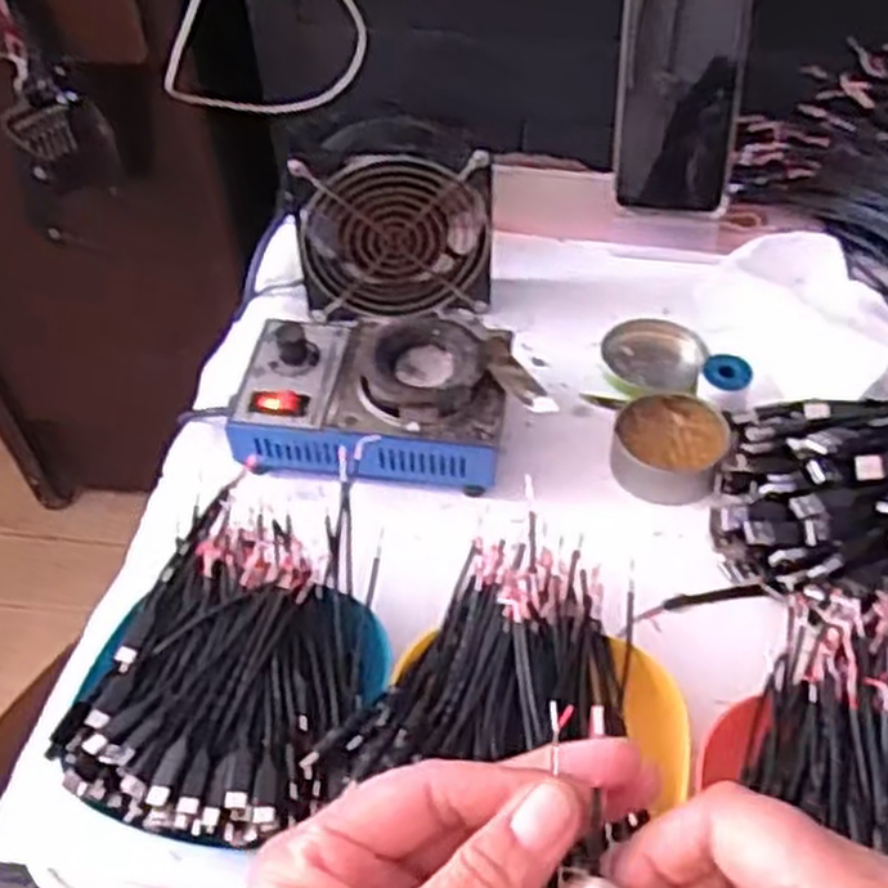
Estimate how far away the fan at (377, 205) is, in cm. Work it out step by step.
Edges: (294, 216), (492, 216)
Physical size ≈ 12.2 cm
Size in pixels = 492 − 294 = 198 px
Focal length ≈ 1030 px
Depth = focal length × physical size / size in pixels = 1030 × 12.2 / 198 = 63.5 cm
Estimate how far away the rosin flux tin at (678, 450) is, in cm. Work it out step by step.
Edges: (610, 448), (730, 448)
Physical size ≈ 6.9 cm
Size in pixels = 730 − 610 = 120 px
Depth = focal length × physical size / size in pixels = 1030 × 6.9 / 120 = 59.2 cm
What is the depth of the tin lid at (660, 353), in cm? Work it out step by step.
Edges: (599, 354), (708, 354)
Physical size ≈ 6.9 cm
Size in pixels = 708 − 599 = 109 px
Depth = focal length × physical size / size in pixels = 1030 × 6.9 / 109 = 65.2 cm
